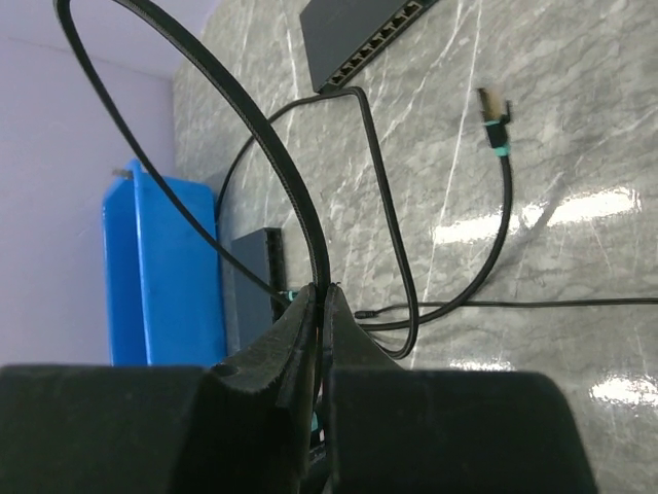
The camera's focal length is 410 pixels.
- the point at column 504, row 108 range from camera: 0.288m
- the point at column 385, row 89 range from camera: 0.381m
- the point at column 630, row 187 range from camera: 0.229m
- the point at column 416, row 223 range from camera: 0.352m
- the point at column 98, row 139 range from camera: 0.831m
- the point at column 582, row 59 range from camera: 0.249m
